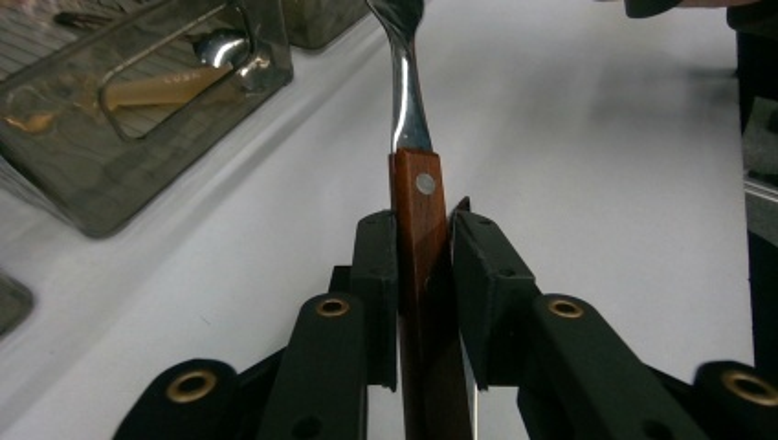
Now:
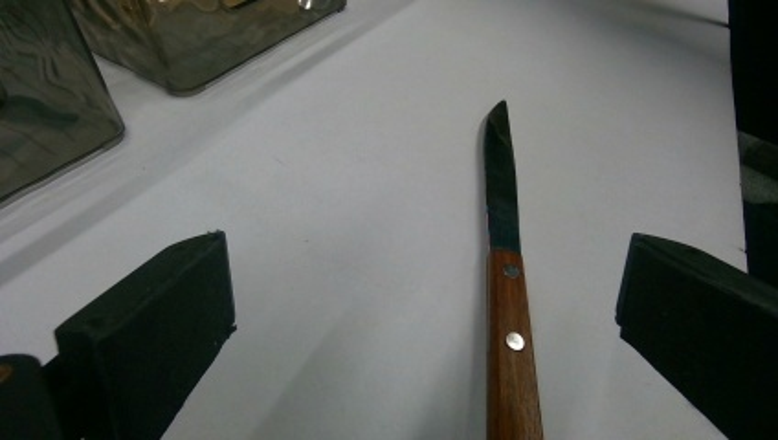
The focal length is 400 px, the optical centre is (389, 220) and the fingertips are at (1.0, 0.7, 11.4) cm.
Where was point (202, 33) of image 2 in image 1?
[99, 170]
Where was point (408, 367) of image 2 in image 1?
out of view
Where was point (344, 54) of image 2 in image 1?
[289, 146]
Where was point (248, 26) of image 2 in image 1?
[161, 145]
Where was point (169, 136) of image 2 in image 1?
[85, 299]
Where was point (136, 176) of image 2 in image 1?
[44, 365]
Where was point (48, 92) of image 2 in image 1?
out of view
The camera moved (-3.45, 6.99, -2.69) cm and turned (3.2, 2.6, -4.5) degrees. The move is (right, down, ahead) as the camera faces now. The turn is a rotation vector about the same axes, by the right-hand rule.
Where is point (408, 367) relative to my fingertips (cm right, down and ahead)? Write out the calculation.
Match in image 1: out of view, so can't triangulate
Depth by eye ≈ 12.9 cm
Right of the camera = (x - centre x) · depth / focal length = (408 - 389) · 12.9 / 400 = 0.6 cm
Down from the camera = (y - centre y) · depth / focal length = (367 - 220) · 12.9 / 400 = 4.7 cm
Offset = (right, down, depth) - fingertips = (0.6, 4.7, 12.9) - (1.0, 0.7, 11.4) = (-0.4, 4.0, 1.5) cm
Would the fingertips close on that exact spot? no
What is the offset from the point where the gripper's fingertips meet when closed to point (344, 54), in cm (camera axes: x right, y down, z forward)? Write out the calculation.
Match in image 1: (289, 146)
Lens distortion: small
With the camera's turn undone = (289, 146) rotated by (-3.2, -2.6, 4.5) degrees = (276, 160)
Shift in y = 160 - 54 = 106 px
Pixels from centre = 160 - 220 = -60 px
Depth = (focal length · move down - pixels from centre · move ahead) / shift = (400 · 6.99 - (-60) · (-2.69)) / 106 = (2796 - 161.4) / 106 = 2634.6 / 106 = 24.9 cm
Right of the camera = (x - centre x) · depth / focal length = (344 - 389) · 24.9 / 400 = -2.8 cm
Down from the camera = (y - centre y) · depth / focal length = (54 - 220) · 24.9 / 400 = -10.3 cm
Offset = (right, down, depth) - fingertips = (-2.8, -10.3, 24.9) - (1.0, 0.7, 11.4) = (-3.8, -11.0, 13.5) cm
Would the fingertips close on that exact spot? no
